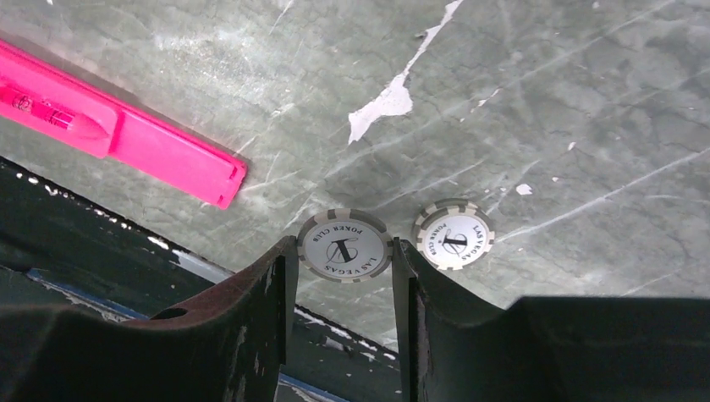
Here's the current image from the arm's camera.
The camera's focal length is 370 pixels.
Prompt: Point [217, 134] is how far from the camera? Give it in inches. A rough figure will do. Just the number.
Response: 7

Prompt: Verify: point [698, 288] has smaller depth from the camera than point [50, 17].
Response: no

Prompt: I'd like to know how much farther point [63, 264] is than point [545, 63] from where the camera is. Give it in inches. A rough figure will do. Just the number.
Response: 2

